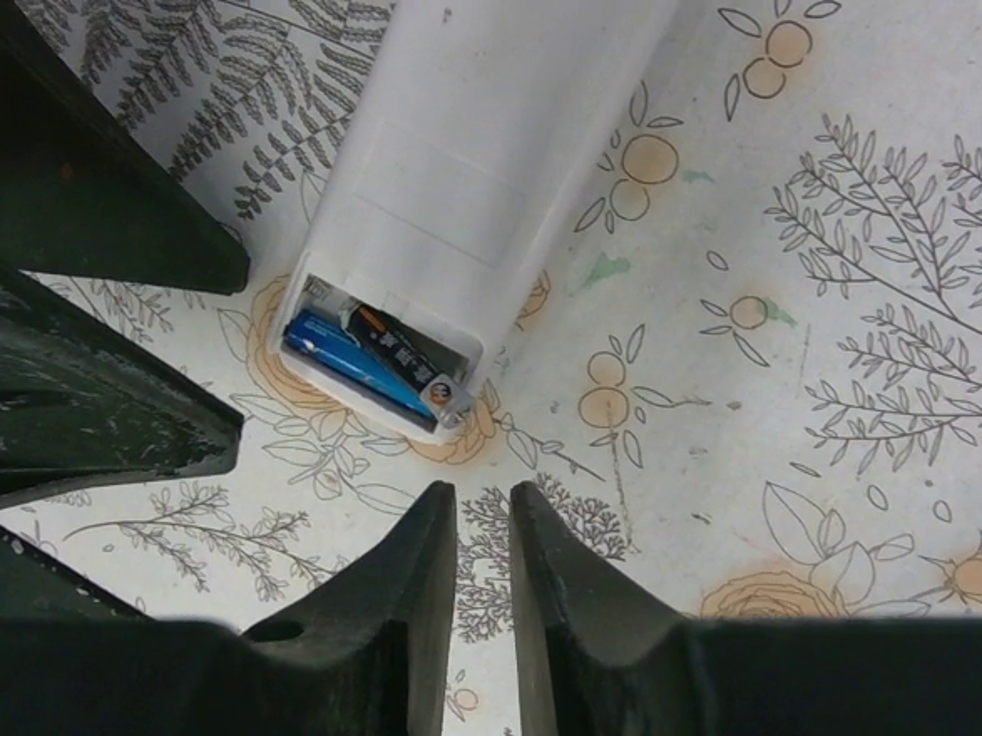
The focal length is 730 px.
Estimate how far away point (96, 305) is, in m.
0.208
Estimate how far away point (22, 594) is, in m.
0.245
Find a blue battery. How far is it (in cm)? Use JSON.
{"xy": [345, 358], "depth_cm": 18.3}
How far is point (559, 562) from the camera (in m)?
0.099
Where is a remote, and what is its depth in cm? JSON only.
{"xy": [497, 136], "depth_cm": 15.5}
